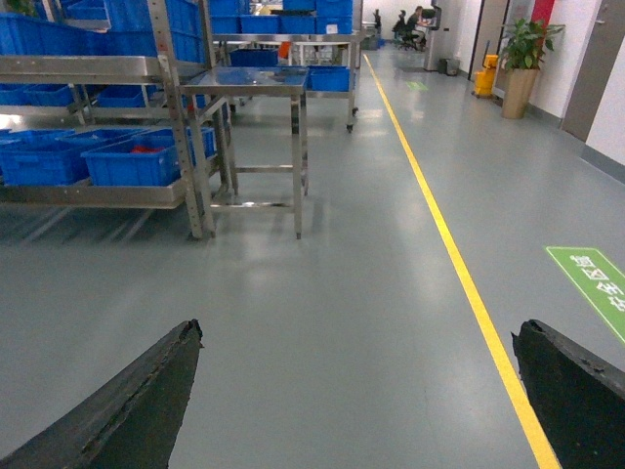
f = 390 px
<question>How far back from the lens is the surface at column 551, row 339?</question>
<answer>about 0.3 ft</answer>
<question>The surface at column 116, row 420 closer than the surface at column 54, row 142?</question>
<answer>yep</answer>
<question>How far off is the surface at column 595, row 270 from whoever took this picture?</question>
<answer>about 6.2 ft</answer>
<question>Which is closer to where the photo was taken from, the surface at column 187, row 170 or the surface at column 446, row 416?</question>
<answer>the surface at column 446, row 416</answer>
